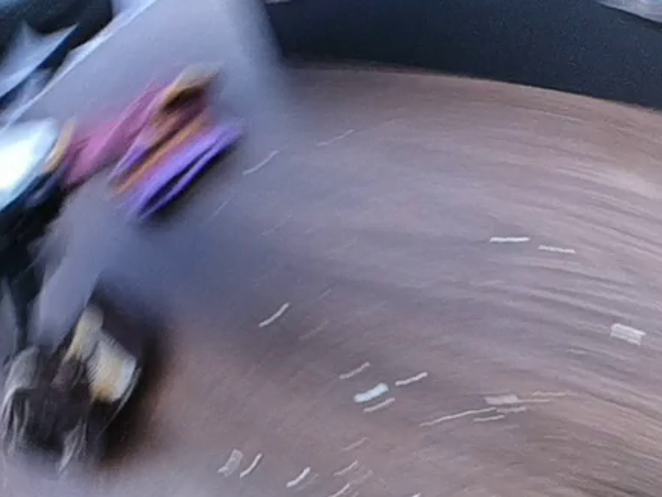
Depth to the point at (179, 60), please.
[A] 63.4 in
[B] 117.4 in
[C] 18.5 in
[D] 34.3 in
C
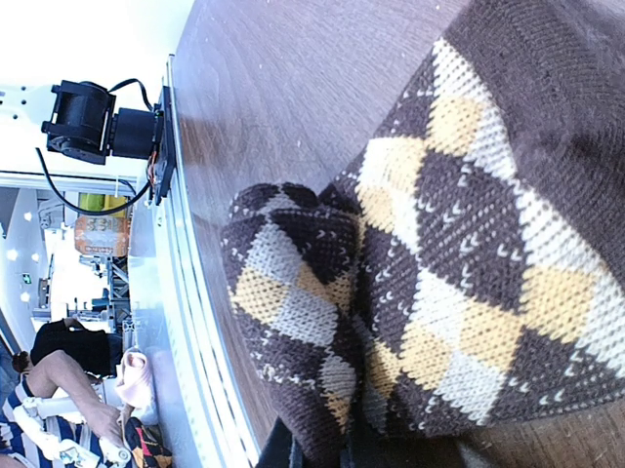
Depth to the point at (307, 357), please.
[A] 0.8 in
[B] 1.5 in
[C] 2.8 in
C
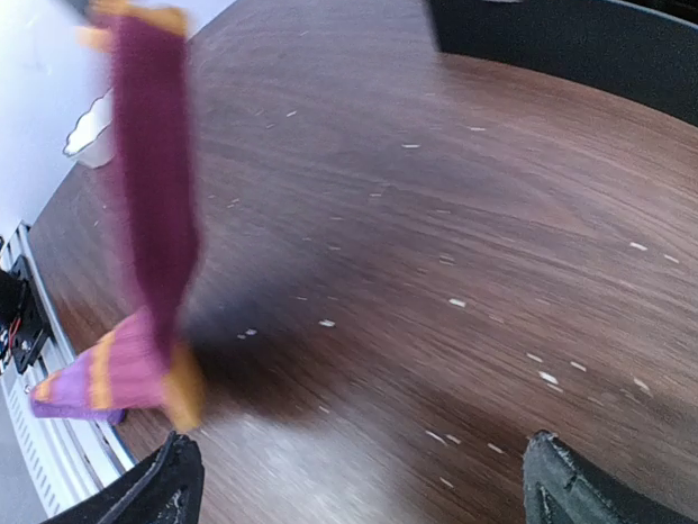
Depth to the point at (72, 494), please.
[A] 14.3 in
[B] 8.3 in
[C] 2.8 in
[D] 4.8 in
B
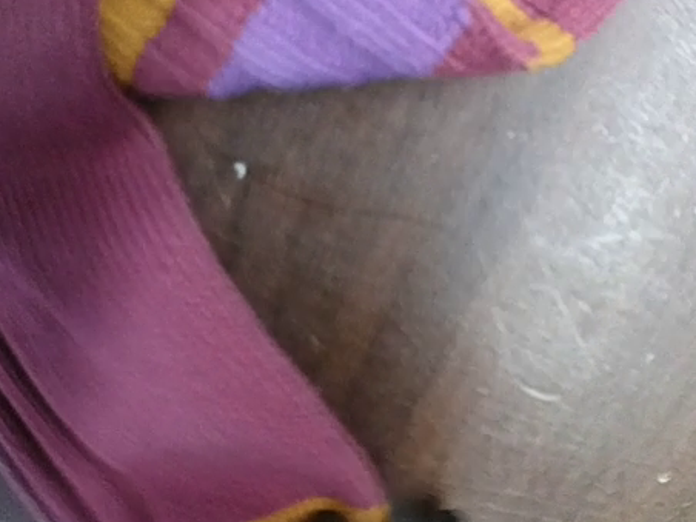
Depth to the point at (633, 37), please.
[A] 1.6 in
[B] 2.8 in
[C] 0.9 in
B
